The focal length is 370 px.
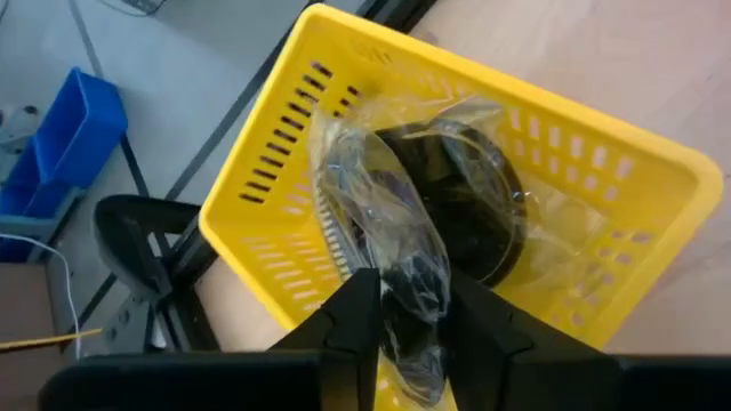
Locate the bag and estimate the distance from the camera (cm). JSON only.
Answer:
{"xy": [422, 268], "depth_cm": 8.8}

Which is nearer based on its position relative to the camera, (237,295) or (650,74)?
(650,74)

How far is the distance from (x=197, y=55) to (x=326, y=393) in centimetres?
184.8

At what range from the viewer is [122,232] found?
0.244 m

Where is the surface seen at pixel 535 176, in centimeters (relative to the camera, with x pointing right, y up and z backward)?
(6.6, 1.3, -14.5)

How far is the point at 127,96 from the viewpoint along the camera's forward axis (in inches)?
72.72

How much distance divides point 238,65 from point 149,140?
0.623 metres

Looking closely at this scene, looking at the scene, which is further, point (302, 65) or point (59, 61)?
point (59, 61)

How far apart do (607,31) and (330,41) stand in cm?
11.1

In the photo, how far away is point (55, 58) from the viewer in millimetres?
2228

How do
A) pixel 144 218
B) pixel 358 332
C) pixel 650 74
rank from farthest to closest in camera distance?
1. pixel 144 218
2. pixel 650 74
3. pixel 358 332

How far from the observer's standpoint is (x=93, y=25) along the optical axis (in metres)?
2.108

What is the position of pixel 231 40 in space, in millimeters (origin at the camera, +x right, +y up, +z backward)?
(-555, 683, -1485)

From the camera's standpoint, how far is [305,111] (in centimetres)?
17.0

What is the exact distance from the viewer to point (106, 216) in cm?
24.4

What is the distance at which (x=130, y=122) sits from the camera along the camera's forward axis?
1.806m

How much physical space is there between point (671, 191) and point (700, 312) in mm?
59

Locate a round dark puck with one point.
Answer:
(458, 206)

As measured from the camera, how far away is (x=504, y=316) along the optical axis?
7.1 cm

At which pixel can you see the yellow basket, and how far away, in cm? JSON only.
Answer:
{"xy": [640, 171], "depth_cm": 9.8}
